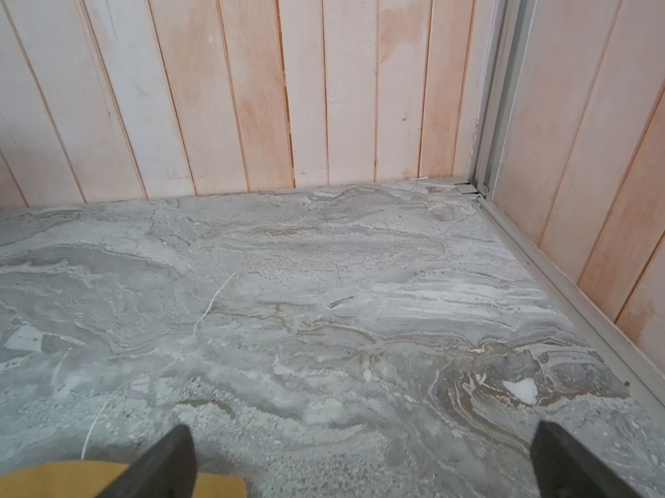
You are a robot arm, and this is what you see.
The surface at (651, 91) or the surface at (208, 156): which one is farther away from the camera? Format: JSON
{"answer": "surface at (208, 156)"}

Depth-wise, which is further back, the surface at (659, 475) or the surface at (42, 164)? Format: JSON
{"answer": "surface at (42, 164)"}

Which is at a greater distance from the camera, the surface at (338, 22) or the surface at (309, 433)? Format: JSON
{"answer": "surface at (338, 22)"}

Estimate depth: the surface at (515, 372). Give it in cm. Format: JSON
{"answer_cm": 23.2}

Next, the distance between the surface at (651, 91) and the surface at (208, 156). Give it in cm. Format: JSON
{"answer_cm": 49.7}

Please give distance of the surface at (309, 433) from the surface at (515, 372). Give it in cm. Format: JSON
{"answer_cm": 14.4}

